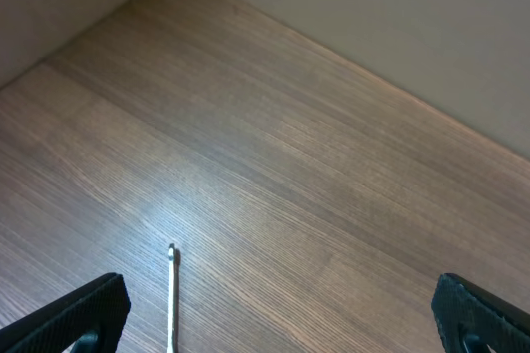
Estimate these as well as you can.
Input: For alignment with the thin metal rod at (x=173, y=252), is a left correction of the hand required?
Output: Yep.
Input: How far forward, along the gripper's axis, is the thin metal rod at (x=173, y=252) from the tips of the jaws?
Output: 0.205 metres.
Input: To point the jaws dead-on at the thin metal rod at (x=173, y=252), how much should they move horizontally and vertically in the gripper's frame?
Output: Left: 0.119 metres, then down: 0.157 metres.
